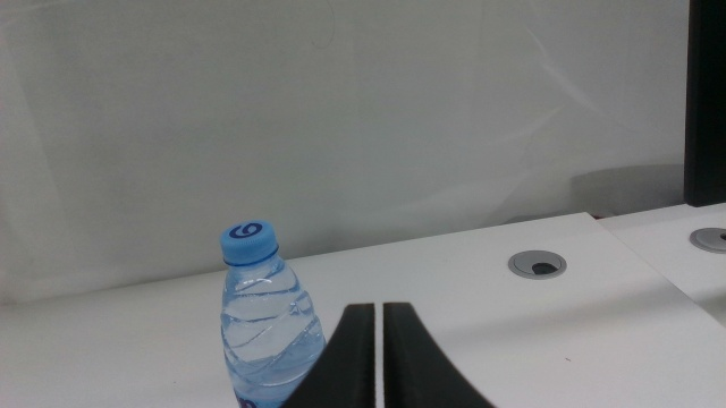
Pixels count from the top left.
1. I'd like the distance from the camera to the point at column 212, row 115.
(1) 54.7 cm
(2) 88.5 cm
1
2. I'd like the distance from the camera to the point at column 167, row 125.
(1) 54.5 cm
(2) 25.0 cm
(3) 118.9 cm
1
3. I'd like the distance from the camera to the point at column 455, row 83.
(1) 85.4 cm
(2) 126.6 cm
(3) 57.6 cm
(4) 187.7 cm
3
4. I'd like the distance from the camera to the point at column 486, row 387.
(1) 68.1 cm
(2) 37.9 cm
2
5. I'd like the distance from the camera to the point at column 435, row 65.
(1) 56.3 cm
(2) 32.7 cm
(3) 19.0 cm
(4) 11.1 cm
1
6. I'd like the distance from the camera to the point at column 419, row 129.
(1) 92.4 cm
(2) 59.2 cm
2
